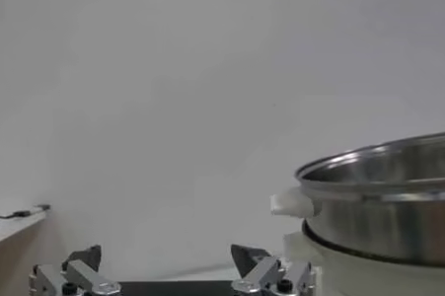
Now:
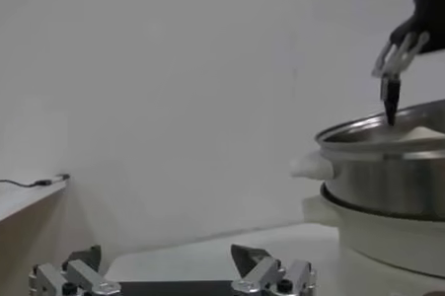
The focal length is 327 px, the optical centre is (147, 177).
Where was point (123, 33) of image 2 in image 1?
[107, 65]
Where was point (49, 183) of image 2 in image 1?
[28, 214]
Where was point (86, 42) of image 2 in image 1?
[70, 74]
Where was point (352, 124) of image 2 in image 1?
[331, 160]
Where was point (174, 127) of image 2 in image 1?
[156, 159]
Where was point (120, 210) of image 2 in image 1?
[102, 243]
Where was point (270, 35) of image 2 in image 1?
[251, 70]
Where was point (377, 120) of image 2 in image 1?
[355, 156]
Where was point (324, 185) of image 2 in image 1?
[305, 223]
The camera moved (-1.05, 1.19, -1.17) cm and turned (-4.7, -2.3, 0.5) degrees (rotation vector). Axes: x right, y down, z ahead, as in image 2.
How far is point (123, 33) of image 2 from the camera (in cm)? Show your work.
Match in image 1: (107, 65)
Lens distortion: small
Corrected for the turn = (107, 65) rotated by (4.7, 2.3, -0.5) degrees = (118, 35)
Parallax in x = 118 − 123 = -5 px, too small to triangulate
Depth by eye ≈ 71.0 cm
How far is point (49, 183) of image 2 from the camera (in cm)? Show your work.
Match in image 1: (28, 214)
Lens distortion: small
Corrected for the turn = (28, 214) rotated by (4.7, 2.3, -0.5) degrees = (44, 188)
Parallax in x = 44 − 49 = -5 px, too small to triangulate
Depth by eye ≈ 73.3 cm
